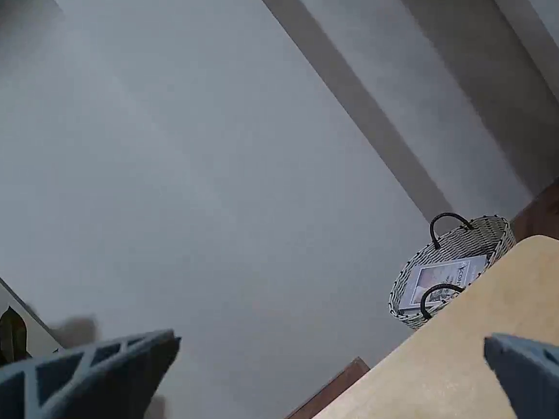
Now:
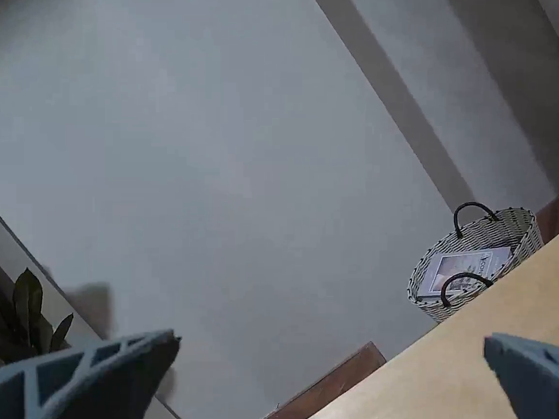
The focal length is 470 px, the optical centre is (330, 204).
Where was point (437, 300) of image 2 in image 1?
[417, 312]
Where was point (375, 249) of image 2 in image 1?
[356, 265]
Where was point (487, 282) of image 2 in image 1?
[463, 292]
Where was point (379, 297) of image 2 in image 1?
[363, 312]
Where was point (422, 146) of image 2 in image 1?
[396, 160]
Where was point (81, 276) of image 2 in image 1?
[64, 311]
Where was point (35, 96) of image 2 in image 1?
[8, 133]
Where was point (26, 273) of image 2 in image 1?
[9, 311]
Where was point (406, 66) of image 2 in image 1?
[375, 82]
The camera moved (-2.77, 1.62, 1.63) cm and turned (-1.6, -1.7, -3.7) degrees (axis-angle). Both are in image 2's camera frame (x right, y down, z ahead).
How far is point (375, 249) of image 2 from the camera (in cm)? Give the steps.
Same point in image 1: (356, 265)
Lens distortion: small
With the camera's turn undone = (356, 265) rotated by (1.6, 1.7, 3.7) degrees = (366, 254)
Shift in x = 366 − 375 = -9 px, too small to triangulate
Depth by eye ≈ 161.2 cm
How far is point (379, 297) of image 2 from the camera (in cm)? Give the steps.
Same point in image 1: (363, 312)
Lens distortion: small
With the camera's turn undone = (363, 312) rotated by (1.6, 1.7, 3.7) degrees = (370, 301)
Shift in x = 370 − 379 = -9 px, too small to triangulate
Depth by eye ≈ 164.4 cm
